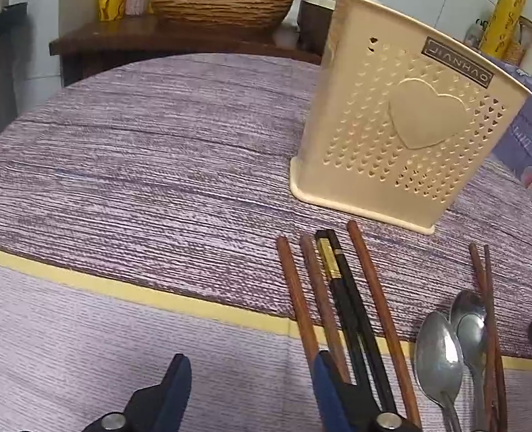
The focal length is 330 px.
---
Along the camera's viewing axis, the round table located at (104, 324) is 5.6 in out.
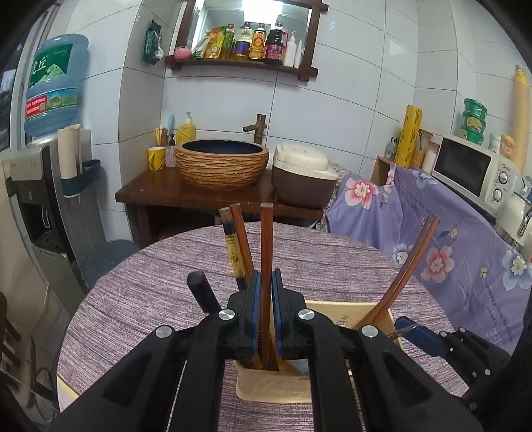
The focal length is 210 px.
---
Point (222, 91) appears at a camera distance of 33.8 in.
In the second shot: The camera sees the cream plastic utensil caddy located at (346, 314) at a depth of 6.9 in.
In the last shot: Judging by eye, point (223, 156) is 24.7 in from the camera.
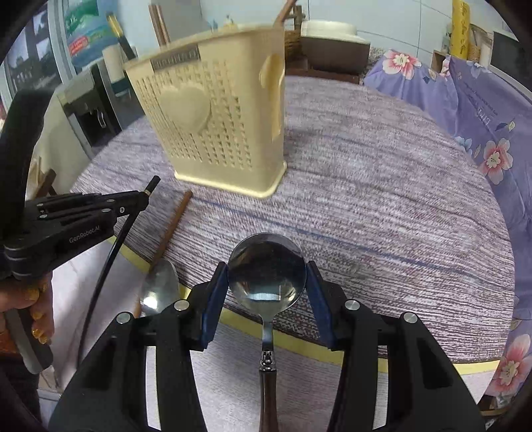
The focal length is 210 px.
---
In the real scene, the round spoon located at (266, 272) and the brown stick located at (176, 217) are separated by 5.0 in, point to point.
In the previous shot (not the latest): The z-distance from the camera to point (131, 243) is 29.9 in.
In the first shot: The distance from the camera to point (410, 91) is 7.0 in.
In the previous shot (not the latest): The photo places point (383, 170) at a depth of 41.9 in.
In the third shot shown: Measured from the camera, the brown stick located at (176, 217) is 7.7 in away.
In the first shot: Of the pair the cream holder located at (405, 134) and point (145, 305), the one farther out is the cream holder located at (405, 134).
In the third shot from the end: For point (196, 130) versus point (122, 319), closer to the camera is point (122, 319).
